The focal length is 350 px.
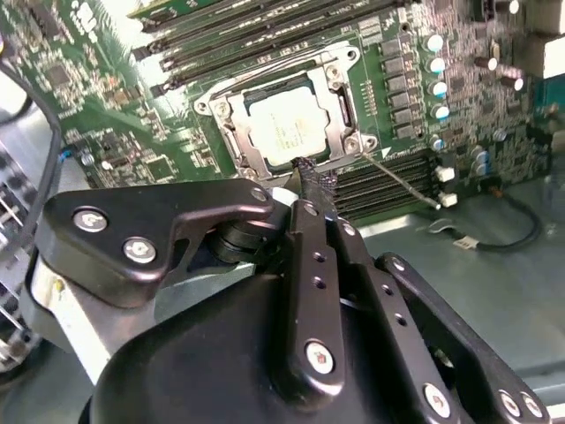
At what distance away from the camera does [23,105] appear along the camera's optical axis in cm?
21.6

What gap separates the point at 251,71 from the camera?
0.203 metres

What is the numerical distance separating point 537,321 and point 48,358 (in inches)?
12.24

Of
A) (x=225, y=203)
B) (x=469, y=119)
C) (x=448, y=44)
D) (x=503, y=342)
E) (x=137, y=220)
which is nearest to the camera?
(x=137, y=220)

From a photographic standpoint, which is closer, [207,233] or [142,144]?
[207,233]

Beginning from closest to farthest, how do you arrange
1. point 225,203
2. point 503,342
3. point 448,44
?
1. point 225,203
2. point 503,342
3. point 448,44

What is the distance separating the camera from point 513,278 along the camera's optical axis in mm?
187

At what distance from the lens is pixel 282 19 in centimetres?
18.9

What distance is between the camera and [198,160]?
0.767 feet

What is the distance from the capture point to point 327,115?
213mm

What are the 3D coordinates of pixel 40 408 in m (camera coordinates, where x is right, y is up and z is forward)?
(-0.154, -0.126, 0.221)

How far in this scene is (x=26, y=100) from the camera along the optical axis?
0.701ft

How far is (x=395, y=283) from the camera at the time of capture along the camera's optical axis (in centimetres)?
10.7

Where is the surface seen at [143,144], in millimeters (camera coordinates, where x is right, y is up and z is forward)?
(-90, 43, 228)

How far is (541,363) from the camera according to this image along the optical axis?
147 mm

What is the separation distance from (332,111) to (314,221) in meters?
0.118

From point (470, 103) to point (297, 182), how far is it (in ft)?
0.456

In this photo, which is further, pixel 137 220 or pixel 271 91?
pixel 271 91

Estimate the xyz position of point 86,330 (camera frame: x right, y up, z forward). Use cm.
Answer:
(-3.7, -2.3, 6.6)

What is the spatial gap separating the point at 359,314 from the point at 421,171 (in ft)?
0.570

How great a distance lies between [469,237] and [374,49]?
5.07 inches

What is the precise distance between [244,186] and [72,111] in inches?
6.54
